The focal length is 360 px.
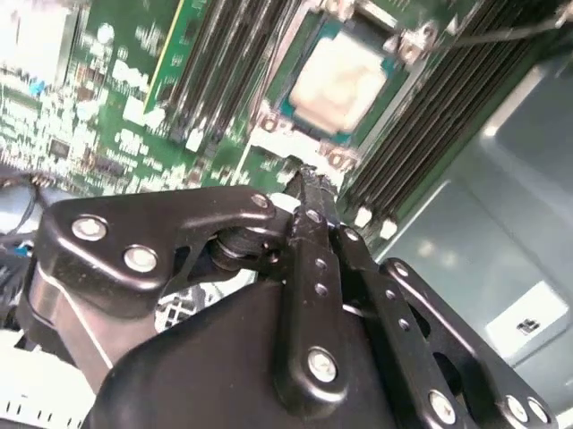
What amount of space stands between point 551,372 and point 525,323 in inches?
0.81

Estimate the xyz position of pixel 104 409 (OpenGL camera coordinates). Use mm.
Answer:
(-25, -27, -49)

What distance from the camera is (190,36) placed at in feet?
0.568

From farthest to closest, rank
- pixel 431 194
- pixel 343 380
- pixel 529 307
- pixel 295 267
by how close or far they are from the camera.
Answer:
pixel 431 194
pixel 529 307
pixel 295 267
pixel 343 380

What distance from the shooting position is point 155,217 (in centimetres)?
8.3

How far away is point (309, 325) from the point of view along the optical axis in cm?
7.0

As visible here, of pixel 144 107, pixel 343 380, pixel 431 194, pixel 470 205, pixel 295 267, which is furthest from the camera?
pixel 431 194

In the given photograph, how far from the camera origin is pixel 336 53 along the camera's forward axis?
18.5 cm

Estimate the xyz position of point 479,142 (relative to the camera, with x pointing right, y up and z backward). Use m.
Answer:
(0.118, 0.043, -0.213)

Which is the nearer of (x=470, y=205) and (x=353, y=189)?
(x=470, y=205)

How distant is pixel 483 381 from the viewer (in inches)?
3.37

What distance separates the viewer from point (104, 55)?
19.1 cm

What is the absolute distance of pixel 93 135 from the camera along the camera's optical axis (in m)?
0.215

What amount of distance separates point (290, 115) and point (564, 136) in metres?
0.136

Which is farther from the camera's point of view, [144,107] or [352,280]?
[144,107]

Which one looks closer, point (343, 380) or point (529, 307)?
point (343, 380)

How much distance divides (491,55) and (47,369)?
31.2 cm

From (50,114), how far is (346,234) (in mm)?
192

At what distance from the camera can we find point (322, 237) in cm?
11.3

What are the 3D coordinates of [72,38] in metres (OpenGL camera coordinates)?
(-0.112, 0.092, -0.185)

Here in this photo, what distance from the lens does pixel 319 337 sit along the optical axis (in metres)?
0.068

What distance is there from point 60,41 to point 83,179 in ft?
0.280

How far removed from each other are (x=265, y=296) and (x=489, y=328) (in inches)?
5.00
